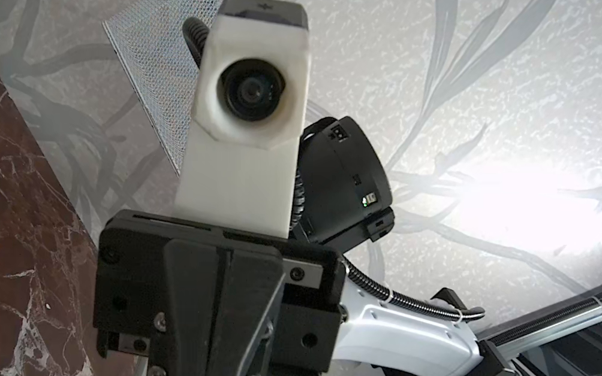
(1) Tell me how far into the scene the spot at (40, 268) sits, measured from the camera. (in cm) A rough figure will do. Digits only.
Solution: 46
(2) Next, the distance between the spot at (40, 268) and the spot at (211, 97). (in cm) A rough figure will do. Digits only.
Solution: 48
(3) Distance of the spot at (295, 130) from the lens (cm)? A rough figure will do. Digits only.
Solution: 13
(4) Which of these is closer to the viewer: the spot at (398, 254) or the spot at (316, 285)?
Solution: spot at (316, 285)
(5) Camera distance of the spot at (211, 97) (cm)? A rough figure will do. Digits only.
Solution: 12
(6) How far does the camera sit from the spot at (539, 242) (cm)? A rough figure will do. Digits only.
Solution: 83
